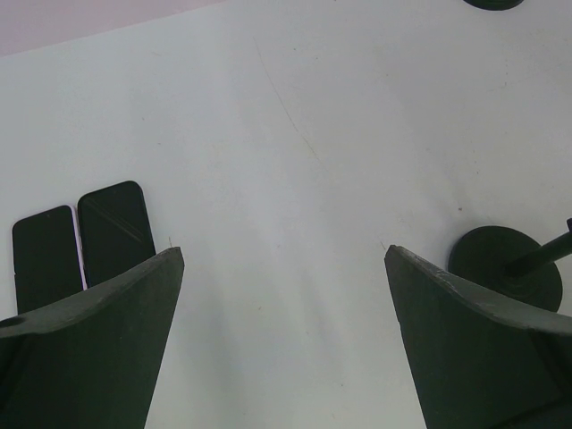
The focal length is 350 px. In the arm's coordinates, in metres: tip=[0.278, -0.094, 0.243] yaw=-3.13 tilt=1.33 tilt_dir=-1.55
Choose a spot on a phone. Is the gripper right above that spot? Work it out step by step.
Phone: pixel (112, 214)
Going straight down, the gripper lands at: (296, 333)
Error right in the image ~ -0.215 m
Error up in the image ~ 0.135 m
Image right, in the arm's axes = (cos(yaw), sin(yaw)) = (cos(-3.13), sin(-3.13)) = (-1.000, -0.012)
Image up, in the arm's axes = (-sin(yaw), cos(yaw)) = (0.012, -1.000)
Move = error right * image right + error up * image up = -0.215 * (-1.000, -0.012) + 0.135 * (0.012, -1.000) = (0.217, -0.132) m
Target = tip + move = (0.278, -0.094) + (0.217, -0.132) = (0.495, -0.226) m
Distance to move = sqrt(0.217**2 + (-0.132)**2) = 0.254 m
Lined up (within 0.02 m)? 0.254 >= 0.02, so no
